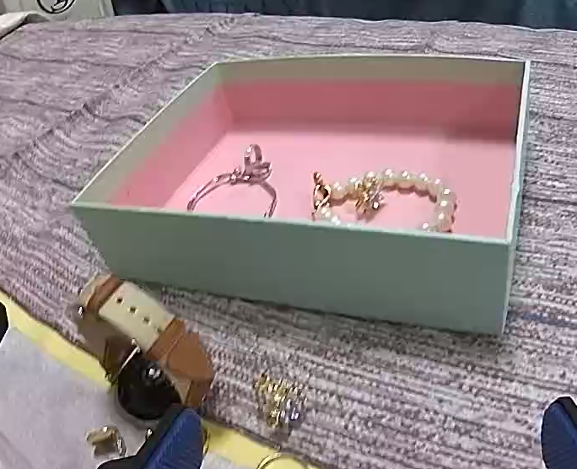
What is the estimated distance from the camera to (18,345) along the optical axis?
237 millimetres

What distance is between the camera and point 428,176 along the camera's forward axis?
26.8 centimetres

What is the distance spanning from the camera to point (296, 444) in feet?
0.561

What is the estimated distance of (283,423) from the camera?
0.175 m

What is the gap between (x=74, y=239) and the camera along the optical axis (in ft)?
0.947

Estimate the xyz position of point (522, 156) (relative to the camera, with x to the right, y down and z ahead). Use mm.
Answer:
(92, -32, 190)

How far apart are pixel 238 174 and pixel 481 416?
19.7 cm

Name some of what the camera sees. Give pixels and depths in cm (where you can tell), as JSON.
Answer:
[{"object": "gold watch", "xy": [148, 341], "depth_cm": 16.4}, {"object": "small gold charm", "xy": [280, 397], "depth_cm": 17.4}, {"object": "mint green box", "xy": [291, 265], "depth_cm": 20.1}, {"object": "pearl bracelet", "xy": [388, 197]}, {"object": "silver bangle", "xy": [234, 189]}]

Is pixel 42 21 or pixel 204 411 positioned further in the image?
pixel 42 21

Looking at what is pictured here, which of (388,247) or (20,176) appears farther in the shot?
(20,176)

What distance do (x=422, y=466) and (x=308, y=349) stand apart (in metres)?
0.068

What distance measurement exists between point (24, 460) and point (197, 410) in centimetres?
8.3

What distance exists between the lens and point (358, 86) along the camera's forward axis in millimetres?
301

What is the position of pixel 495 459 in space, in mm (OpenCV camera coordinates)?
(65, 73, 147)

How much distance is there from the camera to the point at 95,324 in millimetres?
193

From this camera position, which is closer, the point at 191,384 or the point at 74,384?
the point at 191,384

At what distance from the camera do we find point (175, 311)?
23.7cm

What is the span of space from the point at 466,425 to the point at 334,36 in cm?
38.9
